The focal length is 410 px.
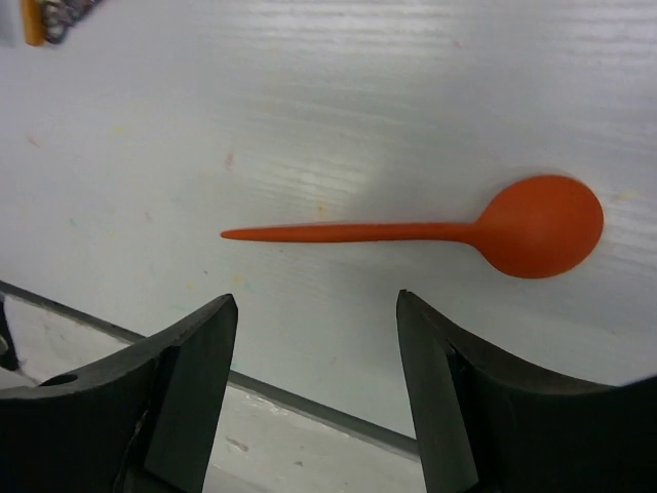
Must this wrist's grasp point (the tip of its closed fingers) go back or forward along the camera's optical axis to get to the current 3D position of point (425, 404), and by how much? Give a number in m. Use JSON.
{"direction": "back", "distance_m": 0.047}

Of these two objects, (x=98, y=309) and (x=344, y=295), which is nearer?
(x=344, y=295)

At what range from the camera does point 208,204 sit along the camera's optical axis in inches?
8.64

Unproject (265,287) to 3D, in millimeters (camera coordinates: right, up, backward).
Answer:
(-36, -21, -225)

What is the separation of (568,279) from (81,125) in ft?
0.870

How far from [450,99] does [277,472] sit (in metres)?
0.253

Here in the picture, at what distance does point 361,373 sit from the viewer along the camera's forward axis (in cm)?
22.1

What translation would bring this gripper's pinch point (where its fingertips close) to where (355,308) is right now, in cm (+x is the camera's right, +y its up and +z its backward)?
(1.8, -1.1, -5.9)

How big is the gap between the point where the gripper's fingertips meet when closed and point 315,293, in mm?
65

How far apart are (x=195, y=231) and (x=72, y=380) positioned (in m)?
0.164

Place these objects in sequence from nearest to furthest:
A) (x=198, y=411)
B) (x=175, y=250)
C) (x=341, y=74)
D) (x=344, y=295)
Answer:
(x=198, y=411) < (x=341, y=74) < (x=344, y=295) < (x=175, y=250)

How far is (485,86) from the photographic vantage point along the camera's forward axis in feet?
0.492

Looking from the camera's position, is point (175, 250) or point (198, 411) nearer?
point (198, 411)

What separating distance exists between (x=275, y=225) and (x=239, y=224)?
0.022m

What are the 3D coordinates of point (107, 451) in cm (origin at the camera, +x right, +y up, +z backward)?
(-3.5, -3.1, -6.2)

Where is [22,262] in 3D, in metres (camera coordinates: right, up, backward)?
(-0.236, -0.010, -0.306)

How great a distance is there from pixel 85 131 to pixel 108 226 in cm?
5.8

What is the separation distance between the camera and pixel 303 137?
18.4 cm

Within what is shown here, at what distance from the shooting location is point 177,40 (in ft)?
0.626

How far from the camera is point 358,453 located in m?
0.238

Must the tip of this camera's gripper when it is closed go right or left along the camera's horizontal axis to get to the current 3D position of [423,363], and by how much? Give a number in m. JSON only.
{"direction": "right", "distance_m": 0.029}

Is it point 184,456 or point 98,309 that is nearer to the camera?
point 184,456

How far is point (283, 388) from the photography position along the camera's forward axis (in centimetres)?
24.8

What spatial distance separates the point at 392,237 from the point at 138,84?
0.501 feet

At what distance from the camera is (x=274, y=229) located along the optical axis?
20.8 centimetres

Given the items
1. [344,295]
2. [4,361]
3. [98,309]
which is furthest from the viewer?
[4,361]

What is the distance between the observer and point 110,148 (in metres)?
0.231
